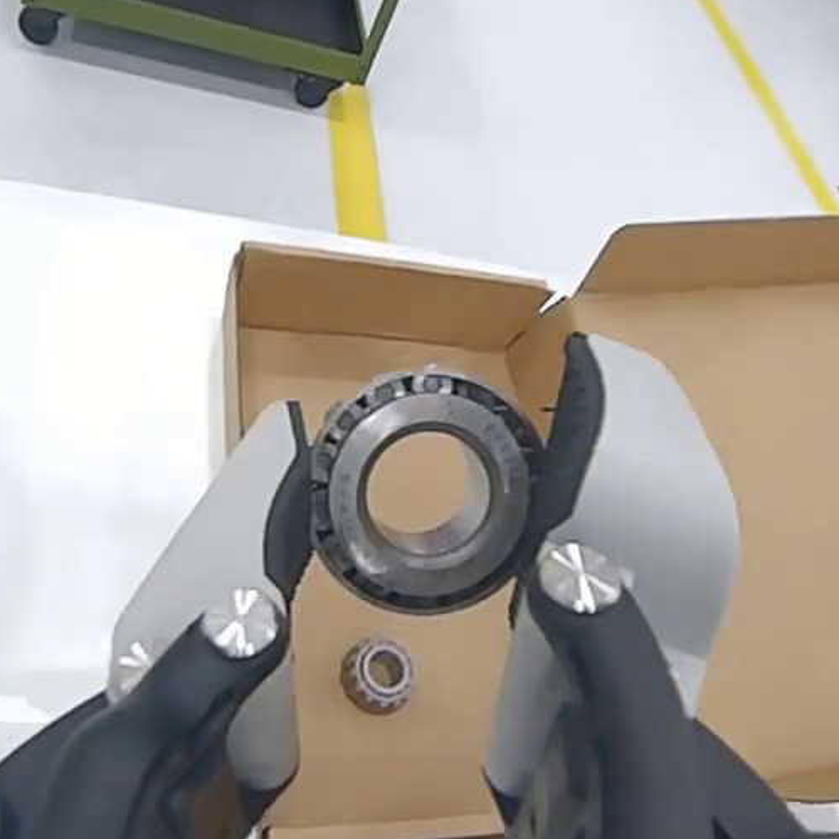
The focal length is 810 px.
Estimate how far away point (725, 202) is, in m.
1.90
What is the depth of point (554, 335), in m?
0.53
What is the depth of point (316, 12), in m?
1.53
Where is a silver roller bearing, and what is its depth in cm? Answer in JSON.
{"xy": [451, 565], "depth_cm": 12.2}
